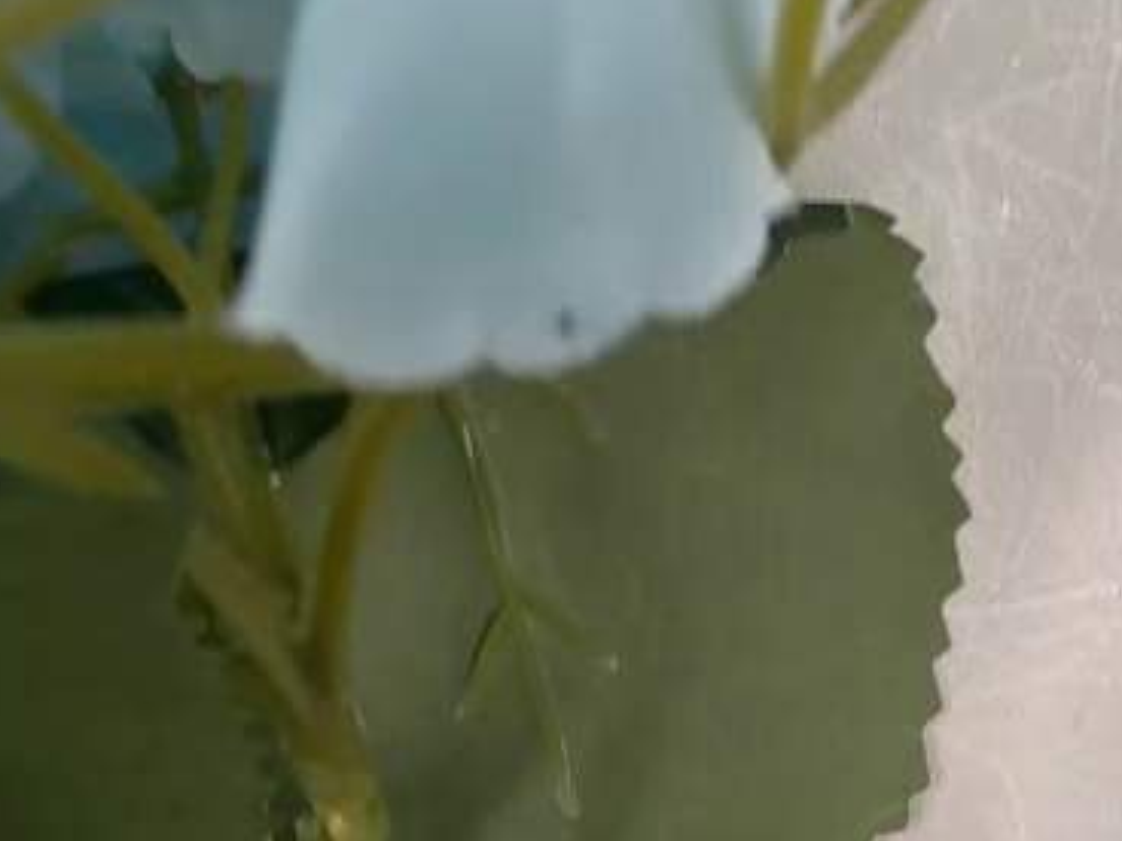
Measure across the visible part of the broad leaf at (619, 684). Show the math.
True size ~ 5.4 cm
Endpoints: (369, 726), (944, 630)
Apparent size = sqrt((944 - 369)**2 + (726 - 630)**2) = 583 px
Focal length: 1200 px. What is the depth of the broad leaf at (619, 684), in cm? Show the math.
Depth = focal length * true size / apparent size = 1200 * 5.4 / 583 = 11.1 cm
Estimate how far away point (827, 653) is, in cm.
11.1
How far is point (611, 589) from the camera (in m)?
0.110
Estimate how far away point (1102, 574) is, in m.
0.108
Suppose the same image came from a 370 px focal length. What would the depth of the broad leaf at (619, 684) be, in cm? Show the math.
Depth = focal length * true size / apparent size = 370 * 5.4 / 583 = 3.4 cm
